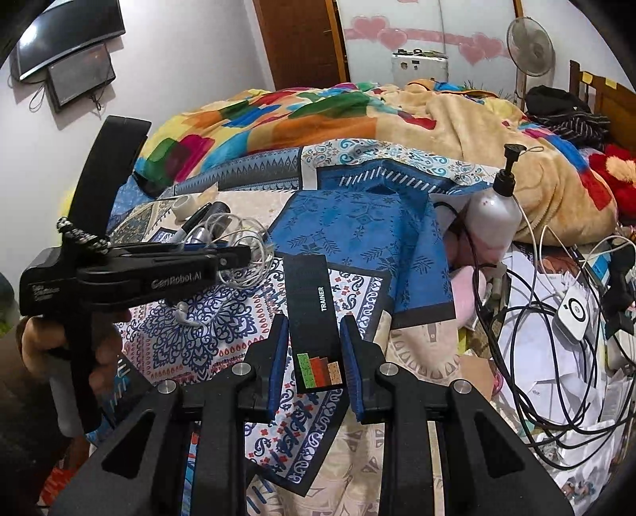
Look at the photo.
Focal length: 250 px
Prompt: Tell me the distance from the viewpoint to the pump bottle near (493, 214). Use a full sentence.
Response: The camera depth at the pump bottle near (493, 214) is 8.1 inches.

Prompt: Tell me the distance from the viewpoint to the flat black card near (314, 318). Use a full sentence.
Response: The camera depth at the flat black card near (314, 318) is 4.6 inches.

Prompt: Tell me the distance from the viewpoint to the spot at pixel (450, 433). Use a full sentence.
Response: The camera depth at the spot at pixel (450, 433) is 1.9 inches.

Prompt: Tell me the distance from the viewpoint to the spot at pixel (394, 80). Use a full sentence.
Response: The camera depth at the spot at pixel (394, 80) is 46.8 inches.

Prompt: Tell me the distance from the viewpoint to the spot at pixel (383, 214). Use a full sentence.
Response: The camera depth at the spot at pixel (383, 214) is 9.6 inches.

Prompt: Tell me the distance from the viewpoint to the spot at pixel (404, 238). Use a full sentence.
Response: The camera depth at the spot at pixel (404, 238) is 8.7 inches.

Prompt: which of the spot at pixel (254, 450) and the spot at pixel (486, 423) does the camera see from farther away
Use a full sentence.
Response: In terms of distance to the camera, between the spot at pixel (254, 450) and the spot at pixel (486, 423) the larger belongs to the spot at pixel (254, 450).

Prompt: Distance of the spot at pixel (365, 79) from camera < 120 inches? Answer yes or no.
Response: yes

